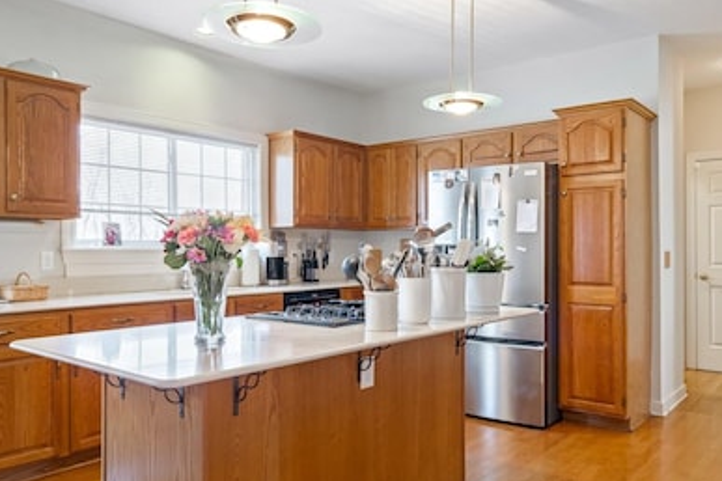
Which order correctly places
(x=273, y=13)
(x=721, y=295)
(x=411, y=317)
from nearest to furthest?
(x=273, y=13), (x=411, y=317), (x=721, y=295)

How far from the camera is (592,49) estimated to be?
4552 mm

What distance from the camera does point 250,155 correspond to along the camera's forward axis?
5.09 metres

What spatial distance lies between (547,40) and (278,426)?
11.4 feet

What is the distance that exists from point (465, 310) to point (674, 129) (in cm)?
283

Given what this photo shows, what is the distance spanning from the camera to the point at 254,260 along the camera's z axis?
16.1 feet

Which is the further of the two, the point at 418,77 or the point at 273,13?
the point at 418,77

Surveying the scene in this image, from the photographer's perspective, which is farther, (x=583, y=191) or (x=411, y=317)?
(x=583, y=191)

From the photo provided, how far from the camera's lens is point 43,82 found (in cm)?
348

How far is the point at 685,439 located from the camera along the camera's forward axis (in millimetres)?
3718

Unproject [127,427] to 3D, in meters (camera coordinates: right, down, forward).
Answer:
(-0.77, 0.62, 2.09)

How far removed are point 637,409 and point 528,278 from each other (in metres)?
1.11

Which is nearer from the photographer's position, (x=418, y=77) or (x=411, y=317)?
(x=411, y=317)

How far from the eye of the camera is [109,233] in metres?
4.13

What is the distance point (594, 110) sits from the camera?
13.1 ft

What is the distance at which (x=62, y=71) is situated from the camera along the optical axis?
3.85 meters

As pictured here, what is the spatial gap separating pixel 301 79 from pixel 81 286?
2565 mm

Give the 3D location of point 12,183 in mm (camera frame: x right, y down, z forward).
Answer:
(-1831, -298, 3352)

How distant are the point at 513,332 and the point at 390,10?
2257 mm

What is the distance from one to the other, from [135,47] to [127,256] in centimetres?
139

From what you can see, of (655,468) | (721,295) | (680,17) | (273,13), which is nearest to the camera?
(273,13)

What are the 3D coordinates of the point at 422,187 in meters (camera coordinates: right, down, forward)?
(0.52, -0.44, 5.12)

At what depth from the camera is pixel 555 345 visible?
4.18 m
